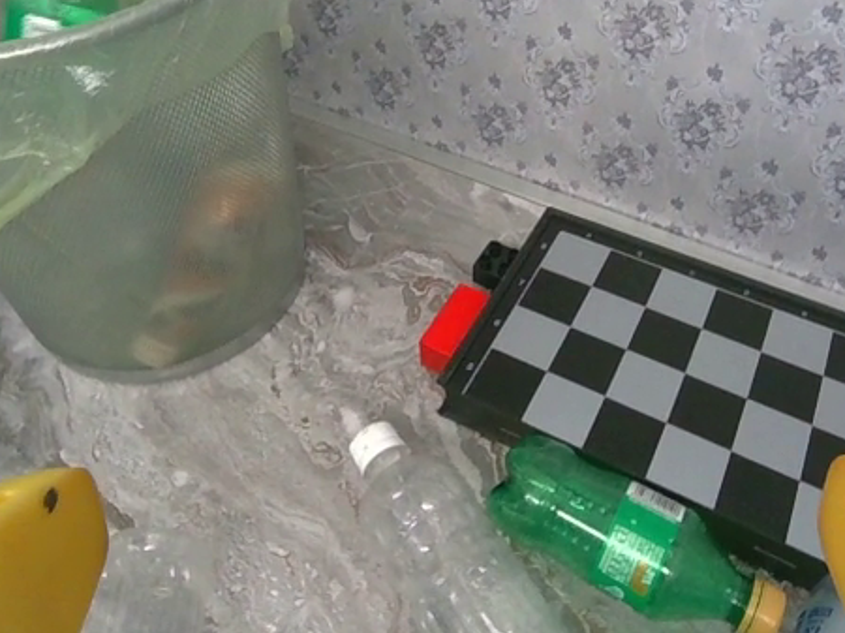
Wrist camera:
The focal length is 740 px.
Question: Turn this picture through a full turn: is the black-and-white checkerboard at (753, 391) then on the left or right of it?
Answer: right

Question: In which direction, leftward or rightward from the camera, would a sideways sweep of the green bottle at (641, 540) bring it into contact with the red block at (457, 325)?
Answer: leftward

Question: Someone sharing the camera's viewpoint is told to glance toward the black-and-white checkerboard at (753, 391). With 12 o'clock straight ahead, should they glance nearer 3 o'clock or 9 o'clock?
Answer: 3 o'clock

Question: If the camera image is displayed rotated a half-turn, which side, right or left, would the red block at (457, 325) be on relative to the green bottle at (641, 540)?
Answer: right

